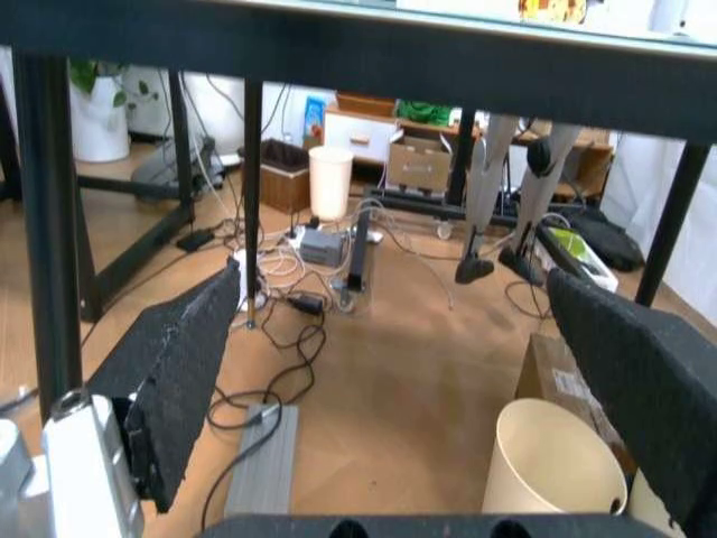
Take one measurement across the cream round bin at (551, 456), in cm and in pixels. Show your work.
Real size ≈ 22.9 cm
Endpoints: (493, 456), (612, 456)
Size in pixels = 612 - 493 = 119 px
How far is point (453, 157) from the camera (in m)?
2.158
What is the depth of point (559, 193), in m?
2.351
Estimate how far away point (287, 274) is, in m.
1.599
